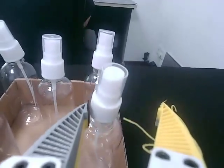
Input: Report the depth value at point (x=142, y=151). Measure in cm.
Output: Estimated at 23.4 centimeters.
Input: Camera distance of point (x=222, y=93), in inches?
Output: Maybe 15.1 inches.
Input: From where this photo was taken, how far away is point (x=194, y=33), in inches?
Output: 38.5 inches from the camera.
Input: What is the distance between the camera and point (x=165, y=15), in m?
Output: I'd say 1.256 meters.
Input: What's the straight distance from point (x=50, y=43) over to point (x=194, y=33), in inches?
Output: Straight line: 41.3 inches.
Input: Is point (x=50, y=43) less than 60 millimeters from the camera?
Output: no
